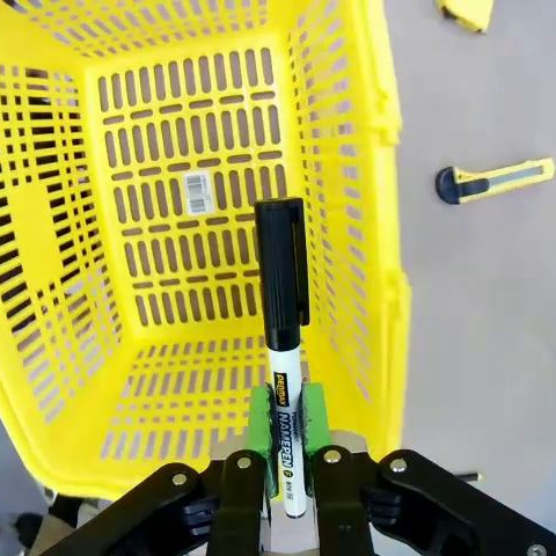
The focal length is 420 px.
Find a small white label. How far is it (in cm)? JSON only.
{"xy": [196, 180], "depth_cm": 36.7}
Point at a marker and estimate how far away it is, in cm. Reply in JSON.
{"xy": [280, 219], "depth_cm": 12.3}
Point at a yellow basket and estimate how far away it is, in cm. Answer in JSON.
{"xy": [105, 139], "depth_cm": 35.7}
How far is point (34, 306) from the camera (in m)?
0.27
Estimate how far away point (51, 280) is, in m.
0.29
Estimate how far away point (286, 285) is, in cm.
12.8
